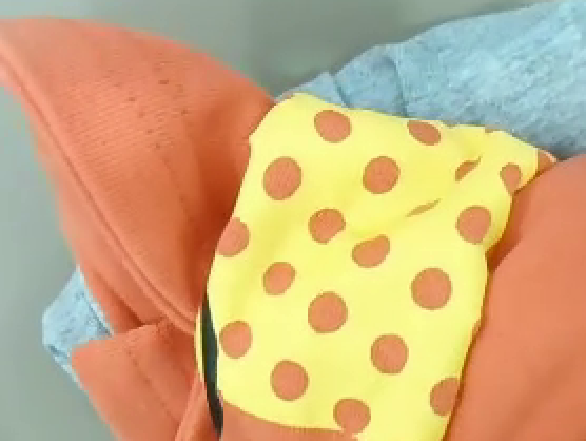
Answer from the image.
what's the real distance pixel [192, 359] to pixel [144, 209]
Report lengths in mm. A rough figure will do. Leave out the unit.
33
How far is pixel [182, 32] from where the picture was taken in mm? A rough figure will do. Leave out the unit.
200
Has pixel [49, 391] got more than 500 mm of space between it and the camera?
no
